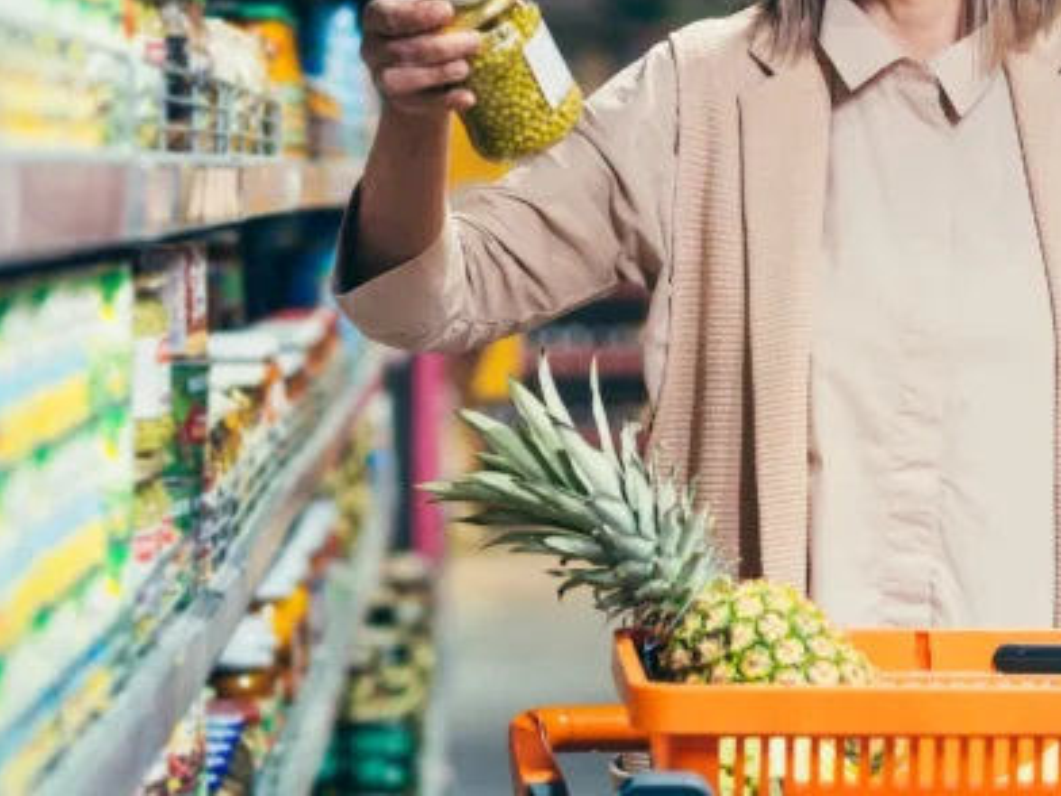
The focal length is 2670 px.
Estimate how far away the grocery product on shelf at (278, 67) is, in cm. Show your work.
Opposite edges: (252, 5), (304, 155)
Physical size: about 22.6 cm
Size in pixels = sqrt((304 - 252)^2 + (155 - 5)^2) = 159 px
Depth = focal length * physical size / size in pixels = 2670 * 22.6 / 159 = 379.5 cm
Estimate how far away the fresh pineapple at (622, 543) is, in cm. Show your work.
Opposite edges: (542, 359), (850, 684)
Physical size: about 32.0 cm
Size in pixels = sqrt((850 - 542)^2 + (684 - 359)^2) = 448 px
Depth = focal length * physical size / size in pixels = 2670 * 32.0 / 448 = 190.7 cm
